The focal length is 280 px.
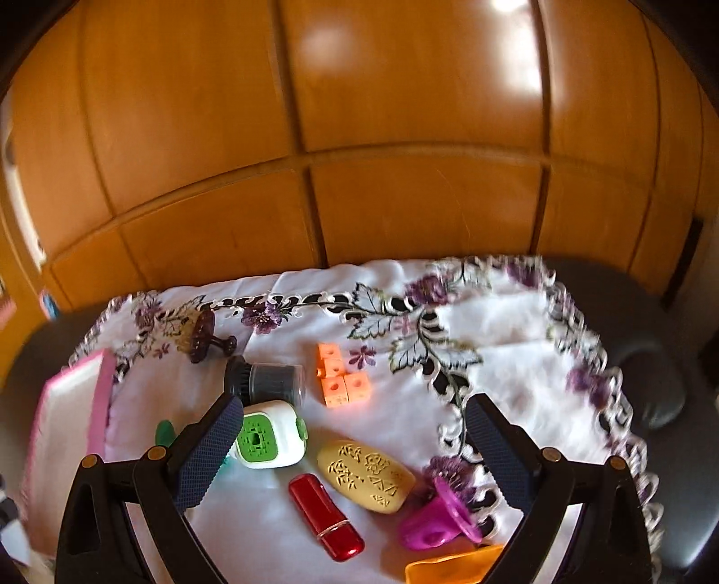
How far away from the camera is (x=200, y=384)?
0.26 m

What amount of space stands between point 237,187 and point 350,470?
15.70 inches

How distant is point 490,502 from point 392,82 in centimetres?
46.7

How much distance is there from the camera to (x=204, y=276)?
1.523 ft

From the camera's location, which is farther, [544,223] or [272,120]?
[544,223]

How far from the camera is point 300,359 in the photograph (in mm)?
282

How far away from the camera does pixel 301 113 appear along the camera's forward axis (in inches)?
11.69

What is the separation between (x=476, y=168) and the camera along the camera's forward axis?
13.69 inches

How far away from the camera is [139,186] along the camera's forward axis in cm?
33.2

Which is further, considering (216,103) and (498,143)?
(498,143)

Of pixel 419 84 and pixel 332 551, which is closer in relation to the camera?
pixel 332 551

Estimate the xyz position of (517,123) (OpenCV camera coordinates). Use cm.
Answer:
(24.9, -29.1, 29.1)

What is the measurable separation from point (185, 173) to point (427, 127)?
369 mm

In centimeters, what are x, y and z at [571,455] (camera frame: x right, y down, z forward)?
(19.0, 12.3, 16.0)

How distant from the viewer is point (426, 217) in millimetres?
403

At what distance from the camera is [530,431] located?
0.621 feet

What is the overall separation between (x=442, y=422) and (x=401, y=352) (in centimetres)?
8.6

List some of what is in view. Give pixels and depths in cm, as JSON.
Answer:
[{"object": "red tube", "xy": [326, 517], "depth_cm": 14.9}, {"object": "small dark stemmed stand", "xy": [207, 342], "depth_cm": 26.8}, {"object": "embroidered cloth", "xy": [405, 324], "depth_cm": 30.4}, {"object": "green-and-white cube", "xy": [268, 436], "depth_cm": 17.7}]
